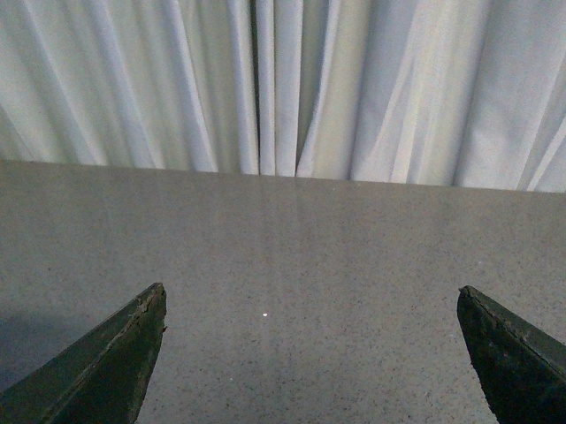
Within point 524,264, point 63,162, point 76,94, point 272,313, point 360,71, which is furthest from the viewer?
point 63,162

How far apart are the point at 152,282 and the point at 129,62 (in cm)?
42.4

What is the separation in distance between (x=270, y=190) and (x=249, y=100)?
0.530 ft

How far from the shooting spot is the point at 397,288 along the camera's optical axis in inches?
16.53

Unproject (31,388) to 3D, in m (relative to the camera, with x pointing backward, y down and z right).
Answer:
(-0.062, 0.030, -0.044)

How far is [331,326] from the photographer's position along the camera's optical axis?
375mm

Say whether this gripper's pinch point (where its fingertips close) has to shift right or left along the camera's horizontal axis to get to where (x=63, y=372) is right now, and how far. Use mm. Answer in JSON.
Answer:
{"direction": "left", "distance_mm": 49}

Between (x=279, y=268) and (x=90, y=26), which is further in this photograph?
(x=90, y=26)

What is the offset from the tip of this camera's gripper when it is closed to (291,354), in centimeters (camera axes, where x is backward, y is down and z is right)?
(-24.6, 11.4, 0.0)

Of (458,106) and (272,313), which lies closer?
(272,313)

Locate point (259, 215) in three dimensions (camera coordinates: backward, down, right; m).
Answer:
(-0.571, -0.002, -0.038)

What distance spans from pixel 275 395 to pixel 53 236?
43.0 centimetres

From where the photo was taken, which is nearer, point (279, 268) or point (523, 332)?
point (523, 332)

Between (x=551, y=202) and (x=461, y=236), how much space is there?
0.671ft

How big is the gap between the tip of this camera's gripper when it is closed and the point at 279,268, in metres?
0.362

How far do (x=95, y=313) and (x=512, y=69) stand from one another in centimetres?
63.8

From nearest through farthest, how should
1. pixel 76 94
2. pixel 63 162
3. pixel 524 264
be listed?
pixel 524 264
pixel 76 94
pixel 63 162

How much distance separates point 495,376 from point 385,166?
22.75 inches

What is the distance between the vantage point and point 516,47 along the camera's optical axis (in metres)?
0.481

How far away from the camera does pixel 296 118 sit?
613 mm

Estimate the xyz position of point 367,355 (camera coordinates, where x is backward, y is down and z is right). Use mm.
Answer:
(-344, 137, 82)

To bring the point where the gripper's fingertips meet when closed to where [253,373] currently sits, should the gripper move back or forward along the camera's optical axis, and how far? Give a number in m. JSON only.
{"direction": "forward", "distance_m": 0.231}

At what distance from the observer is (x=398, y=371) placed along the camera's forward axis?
1.077ft

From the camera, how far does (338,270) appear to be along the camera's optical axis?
1.478ft

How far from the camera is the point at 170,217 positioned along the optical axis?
22.46 inches

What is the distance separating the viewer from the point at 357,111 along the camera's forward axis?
59.9 cm

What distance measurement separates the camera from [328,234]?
1.704 feet
